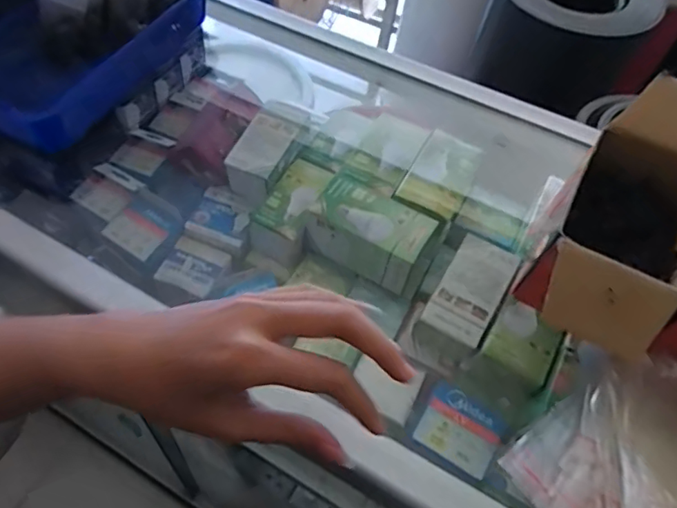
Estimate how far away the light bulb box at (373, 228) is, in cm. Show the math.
Edges: (312, 209), (427, 269)
Physical size ≈ 13.1 cm
Size in pixels = √((427 - 312)² + (269 - 209)²) = 130 px
Focal length ≈ 530 px
Depth = focal length × physical size / size in pixels = 530 × 13.1 / 130 = 53.4 cm
